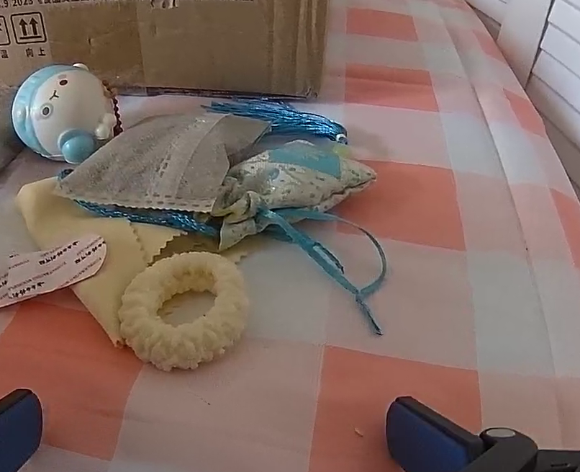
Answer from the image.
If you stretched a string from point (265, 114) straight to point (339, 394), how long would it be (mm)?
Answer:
163mm
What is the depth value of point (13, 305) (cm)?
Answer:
17.6cm
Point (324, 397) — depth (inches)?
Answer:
6.3in
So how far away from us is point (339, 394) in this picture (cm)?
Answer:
16.2cm
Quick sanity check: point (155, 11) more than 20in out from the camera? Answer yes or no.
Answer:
No
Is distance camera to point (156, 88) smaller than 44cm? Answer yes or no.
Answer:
Yes
